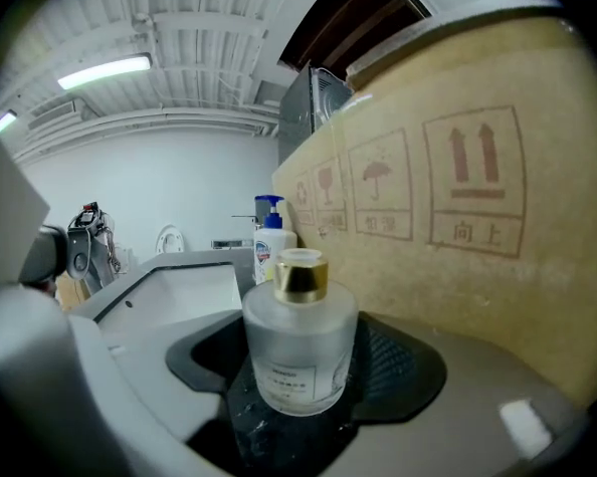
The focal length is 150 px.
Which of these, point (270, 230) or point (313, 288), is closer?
point (313, 288)

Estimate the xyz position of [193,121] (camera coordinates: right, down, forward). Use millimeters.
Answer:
(-1513, -1686, 1609)

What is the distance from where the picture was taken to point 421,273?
0.265 feet

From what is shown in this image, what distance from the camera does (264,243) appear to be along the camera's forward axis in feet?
0.772

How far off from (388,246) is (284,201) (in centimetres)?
20.9

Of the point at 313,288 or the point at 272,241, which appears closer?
the point at 313,288

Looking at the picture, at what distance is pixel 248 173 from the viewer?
2238 millimetres

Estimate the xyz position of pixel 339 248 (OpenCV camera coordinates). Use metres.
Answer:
(0.042, 0.010, 0.154)

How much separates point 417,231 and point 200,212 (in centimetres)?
245.2

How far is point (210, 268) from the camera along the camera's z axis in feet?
1.713

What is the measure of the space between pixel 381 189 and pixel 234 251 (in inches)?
30.91

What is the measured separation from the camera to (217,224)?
210.7cm

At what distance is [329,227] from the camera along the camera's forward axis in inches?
6.42

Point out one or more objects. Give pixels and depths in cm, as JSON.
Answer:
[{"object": "bottle", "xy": [300, 336], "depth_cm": 5.8}]

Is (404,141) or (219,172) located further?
(219,172)

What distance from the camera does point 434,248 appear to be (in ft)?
0.234

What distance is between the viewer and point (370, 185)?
0.340 feet

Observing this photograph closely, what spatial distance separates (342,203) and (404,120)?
0.274ft
